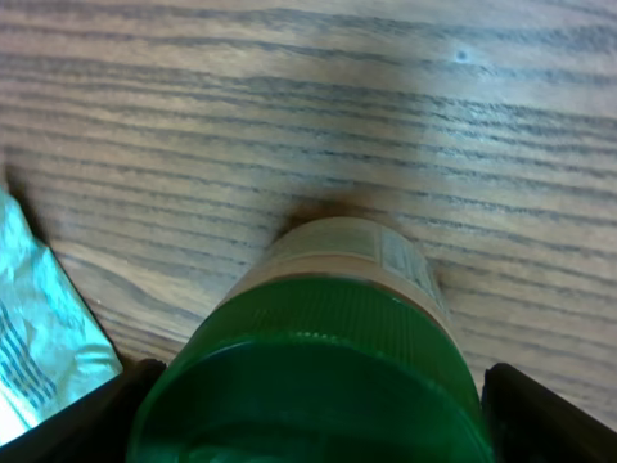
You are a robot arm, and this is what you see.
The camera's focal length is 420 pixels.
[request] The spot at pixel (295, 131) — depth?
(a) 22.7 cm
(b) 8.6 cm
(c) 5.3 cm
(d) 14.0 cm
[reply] (d) 14.0 cm
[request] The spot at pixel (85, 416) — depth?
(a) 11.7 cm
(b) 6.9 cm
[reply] (b) 6.9 cm
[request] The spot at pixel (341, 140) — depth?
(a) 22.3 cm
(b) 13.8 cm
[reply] (b) 13.8 cm
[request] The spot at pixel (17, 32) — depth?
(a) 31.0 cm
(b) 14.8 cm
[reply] (b) 14.8 cm
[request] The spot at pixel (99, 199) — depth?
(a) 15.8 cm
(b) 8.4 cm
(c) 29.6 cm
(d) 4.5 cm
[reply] (a) 15.8 cm
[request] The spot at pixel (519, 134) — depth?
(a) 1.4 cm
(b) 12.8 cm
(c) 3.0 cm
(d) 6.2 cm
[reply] (b) 12.8 cm
